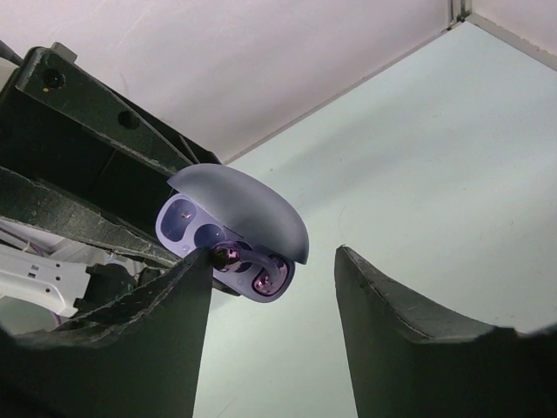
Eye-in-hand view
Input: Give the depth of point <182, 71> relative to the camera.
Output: 67.2 cm.
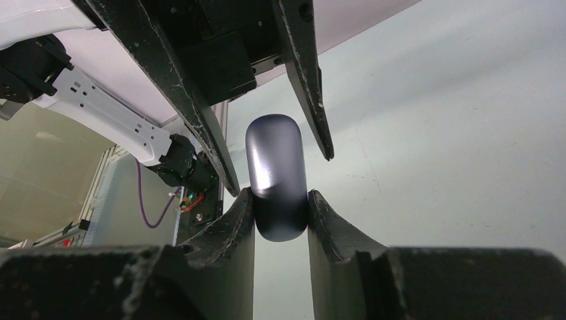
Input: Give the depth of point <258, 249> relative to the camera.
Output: 49.9 cm.
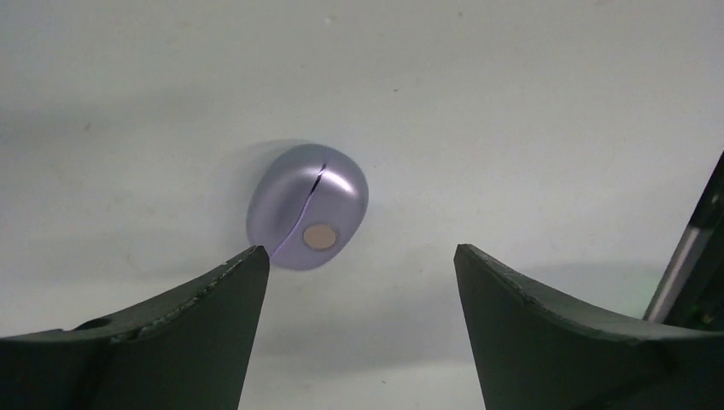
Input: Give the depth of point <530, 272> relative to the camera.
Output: 21.4 cm.
